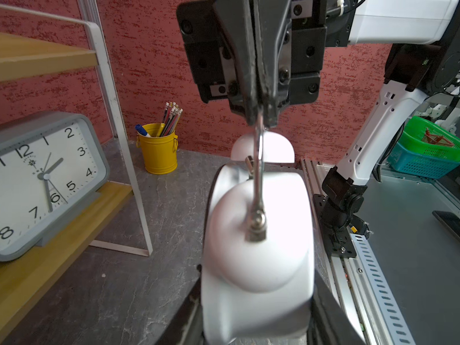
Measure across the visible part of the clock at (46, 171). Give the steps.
True size ≈ 14.0 cm
Edge pixels: (46, 111), (46, 241)
Apparent size = 241 - 111 = 130 px
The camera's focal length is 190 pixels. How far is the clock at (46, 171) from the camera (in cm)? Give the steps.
Distance from the camera = focal length * true size / apparent size = 190 * 14.0 / 130 = 20.5 cm
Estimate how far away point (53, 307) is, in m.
0.300
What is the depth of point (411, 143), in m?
0.743
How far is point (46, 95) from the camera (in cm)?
50.3
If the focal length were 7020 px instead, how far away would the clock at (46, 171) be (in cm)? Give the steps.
Distance from the camera = focal length * true size / apparent size = 7020 * 14.0 / 130 = 756.0 cm
